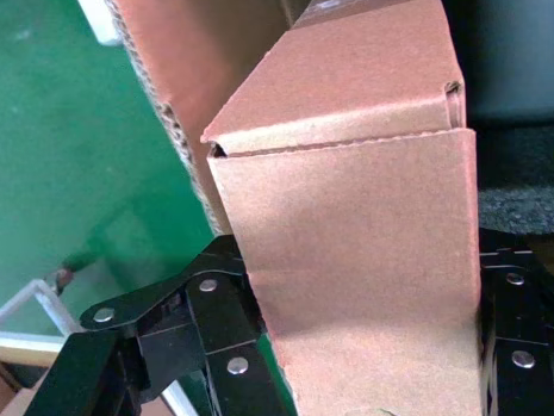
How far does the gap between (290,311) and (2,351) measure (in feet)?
6.034

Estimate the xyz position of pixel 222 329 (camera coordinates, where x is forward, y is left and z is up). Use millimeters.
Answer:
(113, 11, -26)

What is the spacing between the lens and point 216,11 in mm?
265

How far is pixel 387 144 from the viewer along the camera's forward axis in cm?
10.1

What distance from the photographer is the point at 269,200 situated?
0.115m

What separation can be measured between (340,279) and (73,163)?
5.598 feet

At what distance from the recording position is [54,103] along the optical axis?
5.114 feet

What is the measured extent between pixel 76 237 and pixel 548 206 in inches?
72.26

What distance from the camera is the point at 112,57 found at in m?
1.378

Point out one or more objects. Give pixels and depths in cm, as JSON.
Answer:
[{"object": "small box", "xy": [352, 255], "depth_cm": 11.7}]

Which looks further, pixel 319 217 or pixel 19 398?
pixel 19 398

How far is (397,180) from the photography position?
104 millimetres

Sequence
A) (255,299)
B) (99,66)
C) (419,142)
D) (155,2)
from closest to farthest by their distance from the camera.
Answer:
(419,142) → (255,299) → (155,2) → (99,66)

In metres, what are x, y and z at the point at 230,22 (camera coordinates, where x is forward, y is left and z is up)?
(0.278, 0.024, 0.099)

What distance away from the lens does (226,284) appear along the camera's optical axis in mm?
131

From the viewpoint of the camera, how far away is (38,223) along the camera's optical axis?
1963 millimetres

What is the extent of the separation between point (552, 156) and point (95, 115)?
138.9 centimetres

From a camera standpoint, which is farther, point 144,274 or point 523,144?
point 144,274
